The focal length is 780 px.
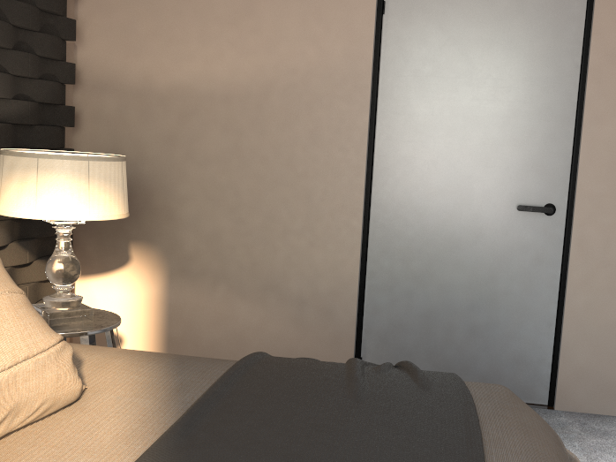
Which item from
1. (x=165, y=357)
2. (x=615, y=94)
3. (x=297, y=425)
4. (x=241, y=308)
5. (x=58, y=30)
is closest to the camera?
(x=297, y=425)

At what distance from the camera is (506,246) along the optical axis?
12.0 feet

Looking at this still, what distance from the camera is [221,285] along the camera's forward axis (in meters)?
3.93

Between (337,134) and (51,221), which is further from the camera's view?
(337,134)

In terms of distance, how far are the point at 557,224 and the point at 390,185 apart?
82 centimetres

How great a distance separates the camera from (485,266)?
12.1 feet

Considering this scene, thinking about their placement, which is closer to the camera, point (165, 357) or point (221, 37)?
point (165, 357)

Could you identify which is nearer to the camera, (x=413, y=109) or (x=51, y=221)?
(x=51, y=221)

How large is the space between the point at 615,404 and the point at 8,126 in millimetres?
2971

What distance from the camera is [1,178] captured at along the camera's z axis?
2.86 m

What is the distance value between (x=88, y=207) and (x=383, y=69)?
1.59 meters

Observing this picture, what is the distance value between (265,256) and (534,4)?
5.75ft

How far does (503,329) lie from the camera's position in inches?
146

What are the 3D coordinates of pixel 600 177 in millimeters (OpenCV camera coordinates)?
(1357, -247, 3500)

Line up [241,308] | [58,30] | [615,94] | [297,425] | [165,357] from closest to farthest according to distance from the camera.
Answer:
[297,425], [165,357], [615,94], [58,30], [241,308]

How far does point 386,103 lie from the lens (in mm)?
3726

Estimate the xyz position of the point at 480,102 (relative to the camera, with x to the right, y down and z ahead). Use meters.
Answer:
(0.82, -0.61, 3.63)

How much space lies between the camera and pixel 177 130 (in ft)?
12.8

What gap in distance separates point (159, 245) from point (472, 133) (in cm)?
165

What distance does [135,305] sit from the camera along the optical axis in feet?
13.2

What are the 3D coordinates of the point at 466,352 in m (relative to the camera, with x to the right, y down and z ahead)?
(0.78, 0.60, 3.76)

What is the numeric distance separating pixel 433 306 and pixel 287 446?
2.40 meters

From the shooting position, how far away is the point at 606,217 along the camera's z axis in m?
3.51
